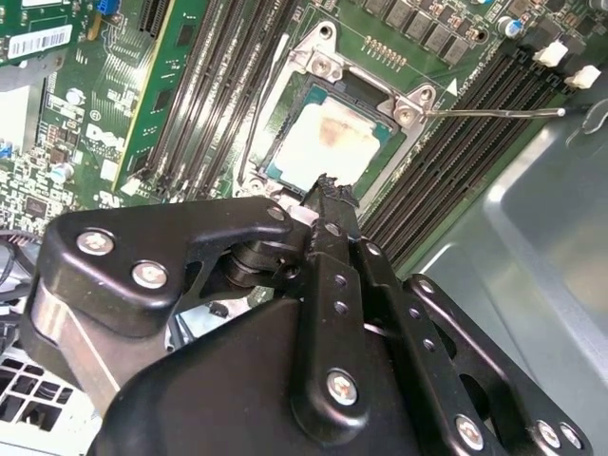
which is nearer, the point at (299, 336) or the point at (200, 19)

point at (299, 336)

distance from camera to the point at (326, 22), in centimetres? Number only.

16.2

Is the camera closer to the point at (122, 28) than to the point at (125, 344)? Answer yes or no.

No.

